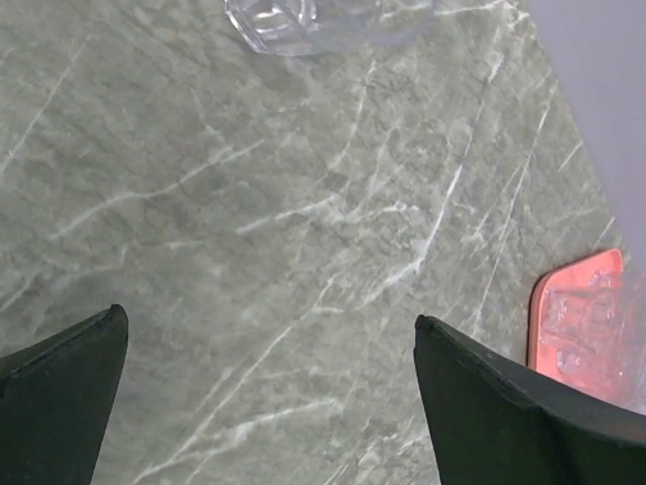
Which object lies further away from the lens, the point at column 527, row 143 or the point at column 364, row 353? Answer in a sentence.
That's the point at column 527, row 143.
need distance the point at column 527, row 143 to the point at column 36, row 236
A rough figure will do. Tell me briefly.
Best guess: 45 cm.
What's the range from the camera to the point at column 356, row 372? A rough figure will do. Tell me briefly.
About 38 cm.
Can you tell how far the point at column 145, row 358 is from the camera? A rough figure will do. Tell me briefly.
Roughly 27 cm from the viewpoint.
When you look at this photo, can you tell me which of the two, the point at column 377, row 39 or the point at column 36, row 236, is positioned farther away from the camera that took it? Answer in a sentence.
The point at column 377, row 39 is more distant.
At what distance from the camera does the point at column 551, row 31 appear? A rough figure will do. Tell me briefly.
Maybe 49 cm.
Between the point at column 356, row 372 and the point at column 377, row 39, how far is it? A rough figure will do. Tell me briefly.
About 24 cm, straight-line.
